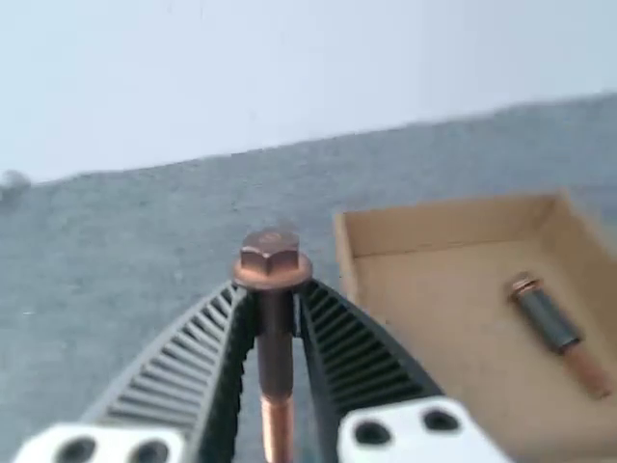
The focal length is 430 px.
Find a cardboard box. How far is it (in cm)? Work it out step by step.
Pixel: (427, 267)
Edge pixels: (474, 199), (479, 423)
Apparent size = √((479 - 474)² + (423 - 199)²) = 224 px
Real size ≈ 12.9 cm
Distance = focal length × real size / apparent size = 430 × 12.9 / 224 = 24.8 cm
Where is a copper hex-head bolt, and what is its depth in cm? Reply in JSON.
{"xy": [271, 267], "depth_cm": 11.0}
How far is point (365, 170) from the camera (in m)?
0.34
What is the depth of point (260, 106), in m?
0.37
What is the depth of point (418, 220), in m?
0.28
